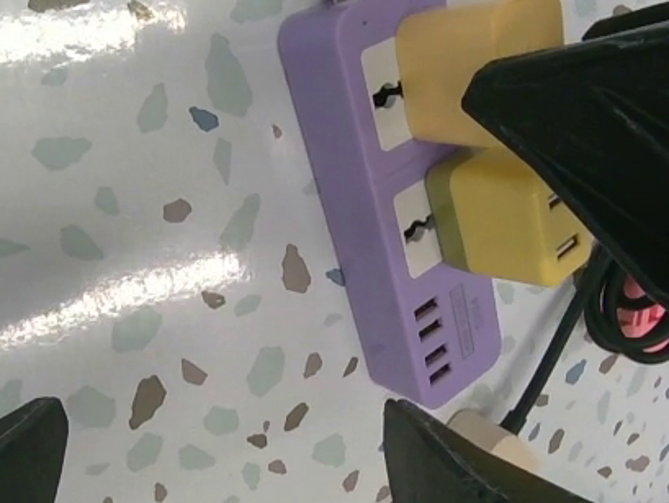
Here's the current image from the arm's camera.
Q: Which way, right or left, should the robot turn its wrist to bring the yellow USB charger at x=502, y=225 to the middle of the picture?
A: Right
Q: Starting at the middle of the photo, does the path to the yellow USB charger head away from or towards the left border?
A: Away from
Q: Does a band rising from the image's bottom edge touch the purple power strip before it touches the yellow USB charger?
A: Yes
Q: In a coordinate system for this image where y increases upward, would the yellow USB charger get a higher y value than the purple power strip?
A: Yes
